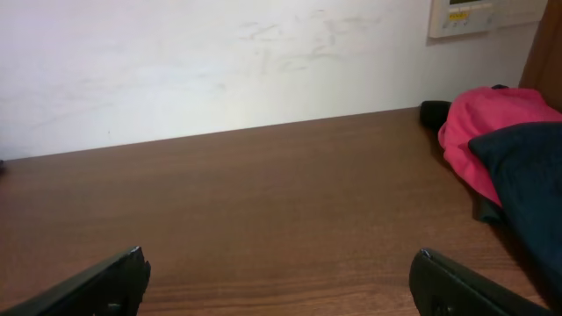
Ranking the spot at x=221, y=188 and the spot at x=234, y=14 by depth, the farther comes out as the spot at x=234, y=14.
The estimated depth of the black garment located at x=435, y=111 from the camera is 543 millimetres.
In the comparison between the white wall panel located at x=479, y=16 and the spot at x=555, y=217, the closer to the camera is the spot at x=555, y=217.
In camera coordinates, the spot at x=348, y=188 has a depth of 403 millimetres.
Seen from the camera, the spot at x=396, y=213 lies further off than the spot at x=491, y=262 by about 73 millimetres.
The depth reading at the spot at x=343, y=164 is 457 millimetres.
